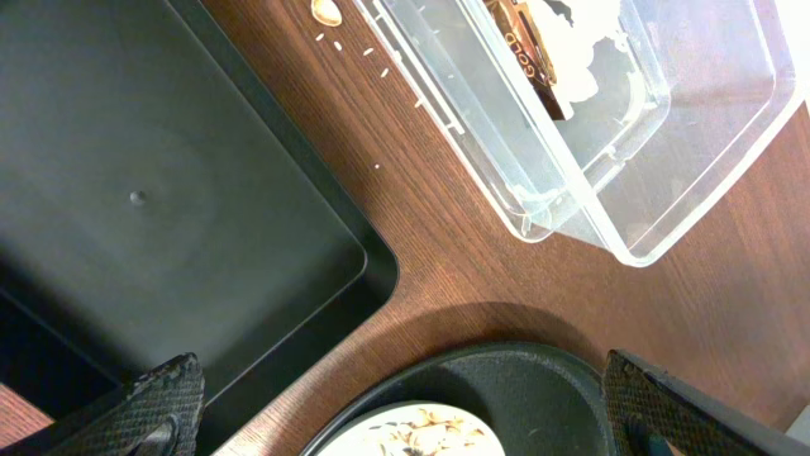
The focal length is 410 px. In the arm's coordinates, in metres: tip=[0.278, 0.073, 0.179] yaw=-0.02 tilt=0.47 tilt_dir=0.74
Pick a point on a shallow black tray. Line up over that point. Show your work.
Shallow black tray: at (193, 242)
Where the gripper would land: (304, 242)
Gap right in the picture ≈ -0.066 m
Gap up in the picture ≈ 0.004 m
Picture right, in the arm's axes = (cos(yaw), sin(yaw)) = (cos(-0.02), sin(-0.02)) = (1.000, -0.020)
Picture up, in the arm's axes = (-sin(yaw), cos(yaw)) = (0.020, 1.000)
Move = gap right * picture right + gap up * picture up = -0.066 * (1.000, -0.020) + 0.004 * (0.020, 1.000) = (-0.066, 0.005) m
Goal = tip + move = (0.278, 0.073) + (-0.066, 0.005) = (0.212, 0.078) m
Distance to move = sqrt((-0.066)^2 + 0.005^2) = 0.066 m
Lined up before the move (within 0.02 m)? 0.066 >= 0.02, so no
